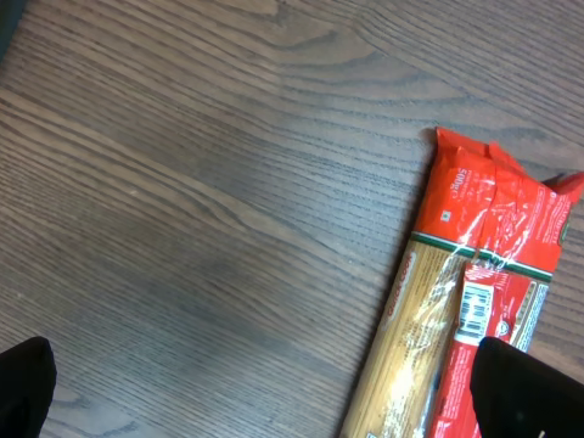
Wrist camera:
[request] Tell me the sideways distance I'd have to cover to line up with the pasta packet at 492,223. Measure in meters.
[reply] Right: 0.129 m.
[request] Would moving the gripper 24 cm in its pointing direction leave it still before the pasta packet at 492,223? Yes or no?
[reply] No.
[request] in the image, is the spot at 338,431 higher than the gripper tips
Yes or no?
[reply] No.
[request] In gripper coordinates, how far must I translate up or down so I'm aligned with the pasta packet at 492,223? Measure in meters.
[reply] Down: 0.024 m.
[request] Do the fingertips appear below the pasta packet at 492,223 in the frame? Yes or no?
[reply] Yes.
